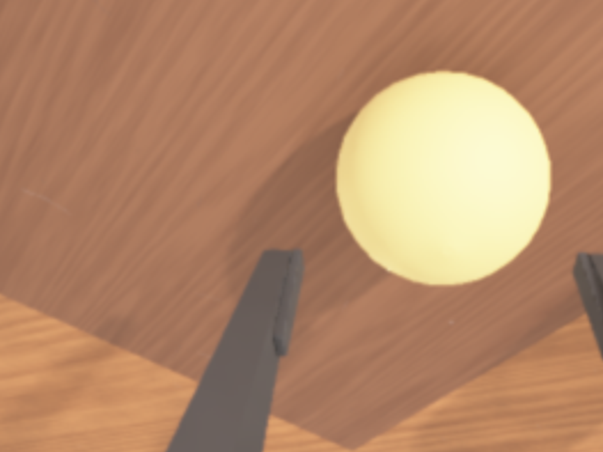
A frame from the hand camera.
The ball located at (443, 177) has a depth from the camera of 135 mm.
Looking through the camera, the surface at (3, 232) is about 261 mm away.
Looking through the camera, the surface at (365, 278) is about 249 mm away.
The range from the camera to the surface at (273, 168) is 216 mm.
